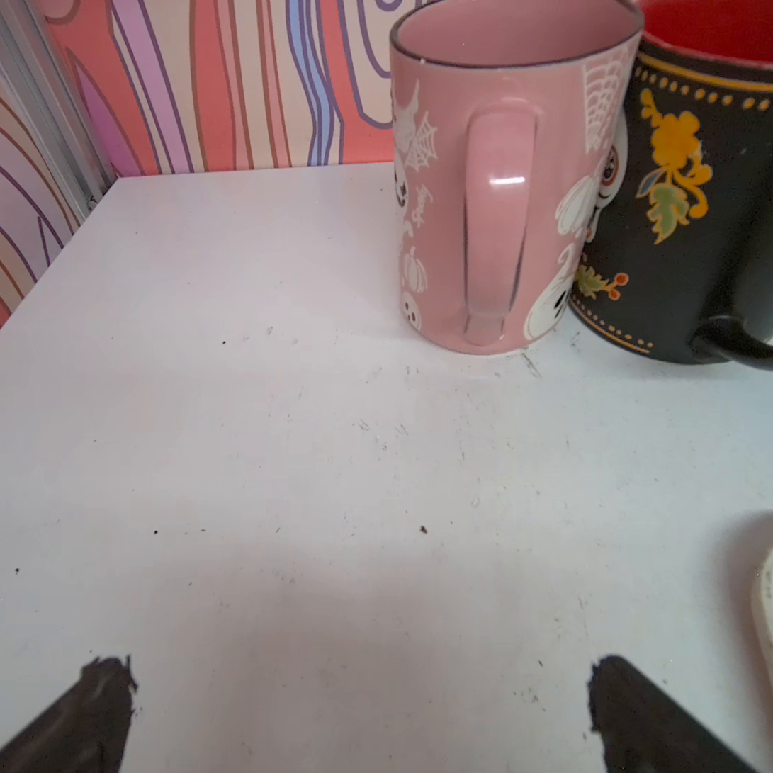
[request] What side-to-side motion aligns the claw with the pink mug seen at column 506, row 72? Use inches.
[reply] Right by 1.8 inches
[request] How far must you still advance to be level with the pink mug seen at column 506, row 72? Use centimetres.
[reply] 10.9 centimetres
